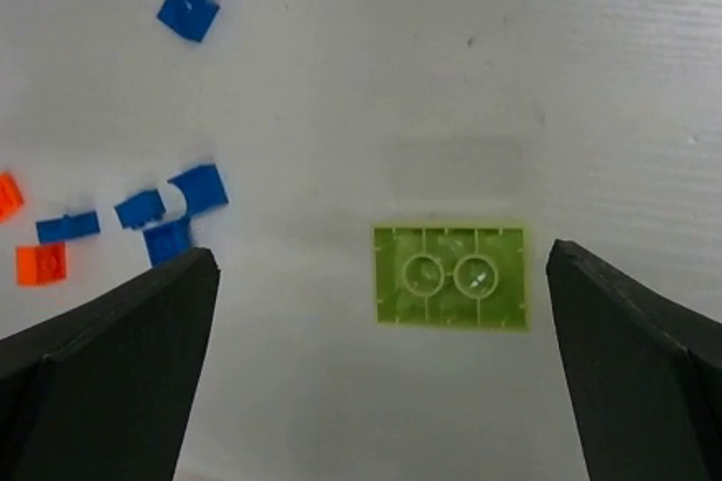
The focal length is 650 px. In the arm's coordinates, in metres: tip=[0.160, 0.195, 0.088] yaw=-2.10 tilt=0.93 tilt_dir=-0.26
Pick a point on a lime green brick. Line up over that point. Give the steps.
Lime green brick: at (442, 275)
Going straight down, the gripper lands at: (439, 240)
Error right in the image: about 0.001 m
Error up in the image: about -0.010 m
Image right, in the arm's axes = (cos(yaw), sin(yaw)) = (cos(-2.10), sin(-2.10)) = (-0.505, -0.863)
Image up, in the arm's axes = (-sin(yaw), cos(yaw)) = (0.863, -0.505)
Move = error right * image right + error up * image up = 0.001 * (-0.505, -0.863) + (-0.010) * (0.863, -0.505) = (-0.009, 0.004) m
New position = tip + move = (0.160, 0.195) + (-0.009, 0.004) = (0.151, 0.199) m
Length of the move = sqrt((-0.009)^2 + 0.004^2) = 0.010 m
Already lined up (within 0.02 m)? 0.010 < 0.02, so yes
